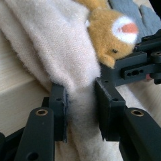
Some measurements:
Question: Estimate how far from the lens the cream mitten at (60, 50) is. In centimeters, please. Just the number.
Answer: 8.5

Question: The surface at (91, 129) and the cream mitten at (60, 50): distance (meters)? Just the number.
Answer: 0.051

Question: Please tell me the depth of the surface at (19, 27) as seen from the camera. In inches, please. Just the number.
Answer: 3.4

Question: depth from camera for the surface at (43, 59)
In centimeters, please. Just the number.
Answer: 8.6

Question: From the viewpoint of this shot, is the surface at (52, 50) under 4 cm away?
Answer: no

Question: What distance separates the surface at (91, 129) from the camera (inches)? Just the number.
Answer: 3.5

